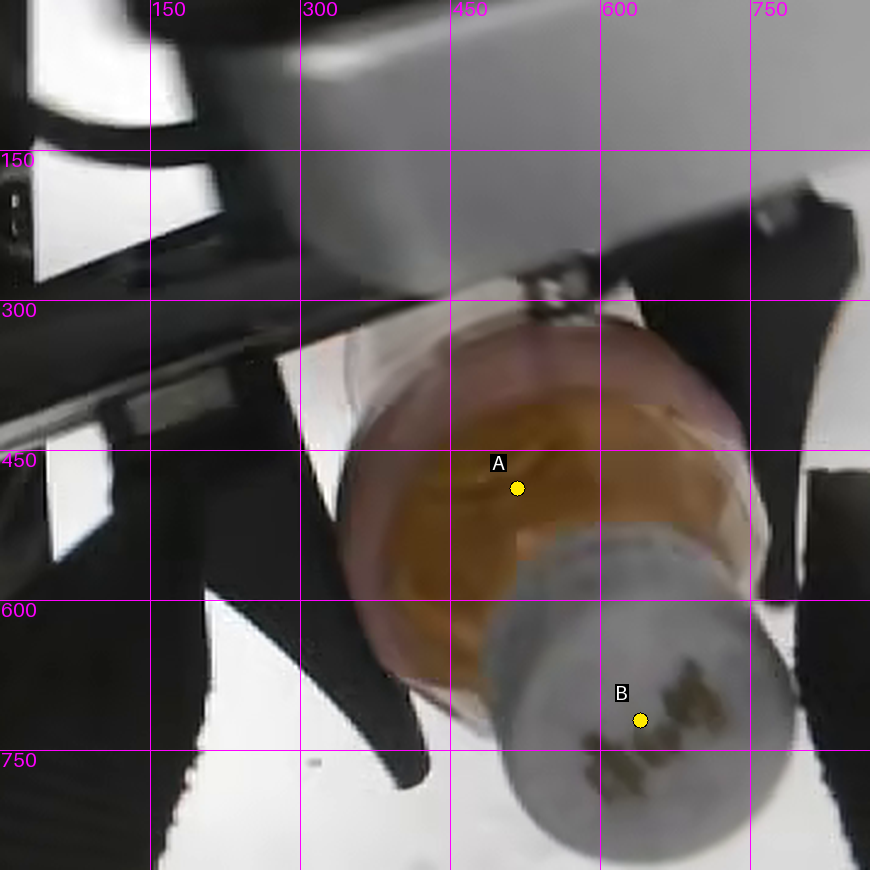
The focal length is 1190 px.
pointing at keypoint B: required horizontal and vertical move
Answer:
1.1 cm to the right, 0.4 cm down
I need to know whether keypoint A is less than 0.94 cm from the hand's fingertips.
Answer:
No
